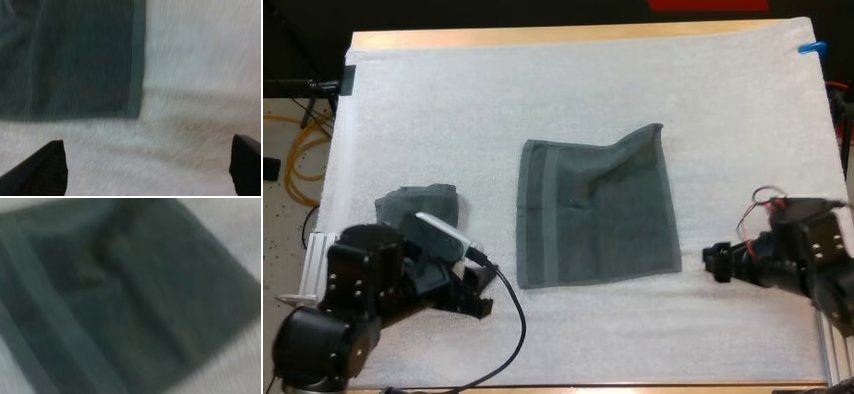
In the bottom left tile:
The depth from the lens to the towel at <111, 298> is 38.7 cm.
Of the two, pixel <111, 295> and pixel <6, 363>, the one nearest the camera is pixel <6, 363>.
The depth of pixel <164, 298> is 40.1 cm.
